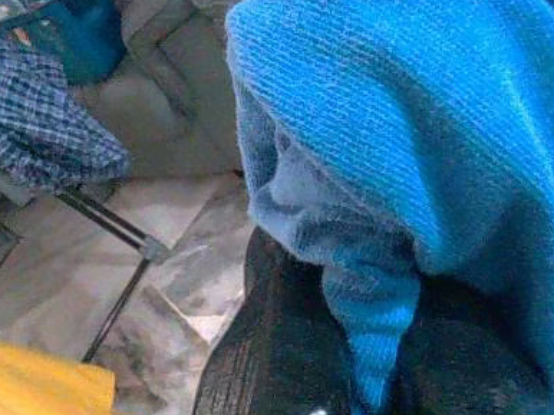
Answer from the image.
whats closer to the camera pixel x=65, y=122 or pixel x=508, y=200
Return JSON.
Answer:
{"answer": "pixel x=508, y=200"}
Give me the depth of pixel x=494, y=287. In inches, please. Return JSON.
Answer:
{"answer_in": 2.8}
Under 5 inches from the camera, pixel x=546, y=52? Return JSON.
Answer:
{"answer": true}
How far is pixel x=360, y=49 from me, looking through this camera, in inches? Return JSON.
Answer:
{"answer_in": 2.4}
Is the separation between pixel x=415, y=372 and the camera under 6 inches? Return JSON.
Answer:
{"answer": true}
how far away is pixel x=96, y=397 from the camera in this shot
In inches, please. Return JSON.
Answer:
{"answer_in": 35.8}
